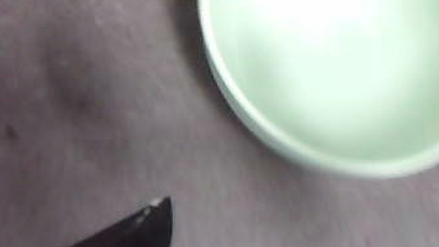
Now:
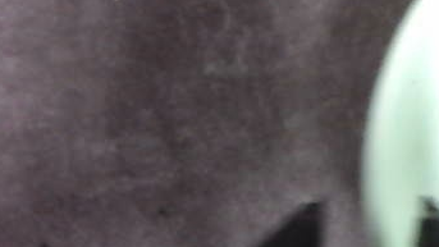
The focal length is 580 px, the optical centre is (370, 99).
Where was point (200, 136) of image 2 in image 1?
[99, 62]
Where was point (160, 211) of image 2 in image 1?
[80, 106]
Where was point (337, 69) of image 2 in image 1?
[183, 19]
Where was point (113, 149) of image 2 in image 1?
[43, 72]
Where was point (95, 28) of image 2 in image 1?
[22, 5]
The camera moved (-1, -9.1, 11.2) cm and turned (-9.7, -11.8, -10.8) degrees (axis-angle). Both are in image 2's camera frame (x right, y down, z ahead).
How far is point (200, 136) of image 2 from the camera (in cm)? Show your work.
In image 1: (99, 62)
Lens distortion: small
With the camera's turn undone = (99, 62) rotated by (9.7, 11.8, 10.8) degrees = (247, -70)
Disparity in y = -70 − 136 = -206 px
Pixels from centre = -70 − 99 = -169 px
Depth = (focal length × move down − pixels from centre × move ahead) ÷ disparity = (580 × (-9.1) − (-169) × 11.2) ÷ (-206) = (-5278 − (-1892.8)) ÷ (-206) = -3385.2 ÷ (-206) = 16.4 cm
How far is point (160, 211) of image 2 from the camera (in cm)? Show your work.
In image 1: (80, 106)
Lens distortion: small
With the camera's turn undone = (80, 106) rotated by (9.7, 11.8, 10.8) degrees = (225, -30)
Disparity in y = -30 − 211 = -241 px
Pixels from centre = -30 − 99 = -129 px
Depth = (focal length × move down − pixels from centre × move ahead) ÷ disparity = (580 × (-9.1) − (-129) × 11.2) ÷ (-241) = (-5278 − (-1444.8)) ÷ (-241) = -3833.2 ÷ (-241) = 15.9 cm
